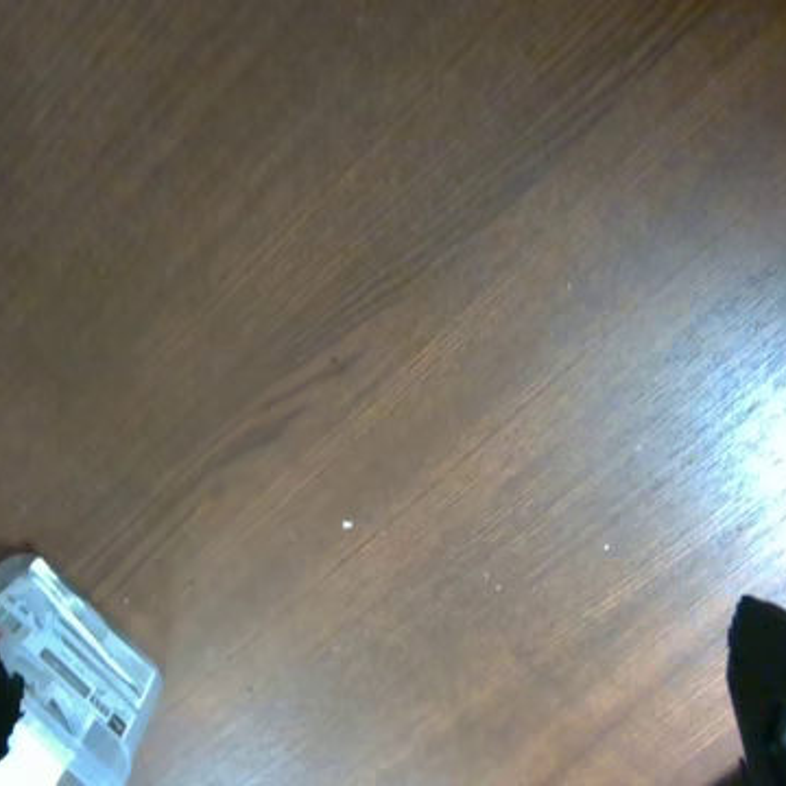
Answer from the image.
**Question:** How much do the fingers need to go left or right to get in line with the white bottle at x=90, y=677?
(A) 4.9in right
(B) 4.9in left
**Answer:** B

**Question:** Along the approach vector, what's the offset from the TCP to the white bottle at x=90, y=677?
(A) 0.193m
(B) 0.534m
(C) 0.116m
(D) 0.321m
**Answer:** A

